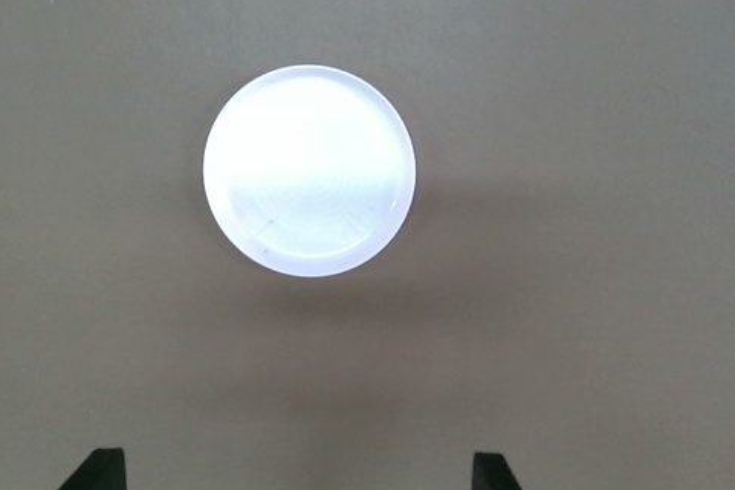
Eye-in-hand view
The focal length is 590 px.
Input: Please work out how wide the pale plate at column 310, row 171 is. Roughly is fine.
Output: ~19 centimetres.
